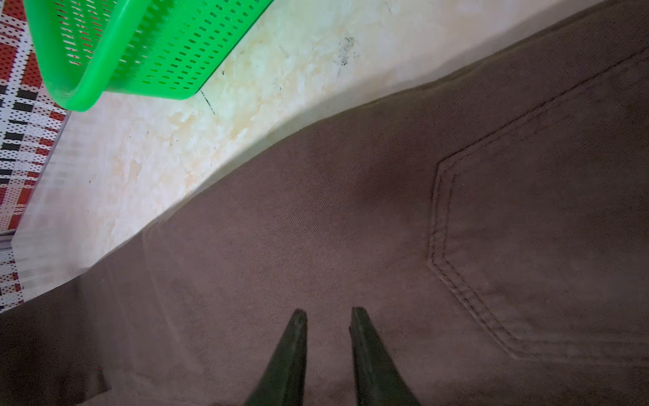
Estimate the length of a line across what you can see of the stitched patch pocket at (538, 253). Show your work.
True size ≈ 11.5 cm
Edges: (538, 107), (538, 358)
Size in pixels = 358 − 107 = 251 px
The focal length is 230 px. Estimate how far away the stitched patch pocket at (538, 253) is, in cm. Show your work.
Depth = focal length × true size / size in pixels = 230 × 11.5 / 251 = 10.5 cm
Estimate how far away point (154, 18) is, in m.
0.158
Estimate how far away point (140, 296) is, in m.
0.290
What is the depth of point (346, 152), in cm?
15.3
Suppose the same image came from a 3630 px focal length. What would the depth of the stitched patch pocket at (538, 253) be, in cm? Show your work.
Depth = focal length × true size / size in pixels = 3630 × 11.5 / 251 = 166.3 cm
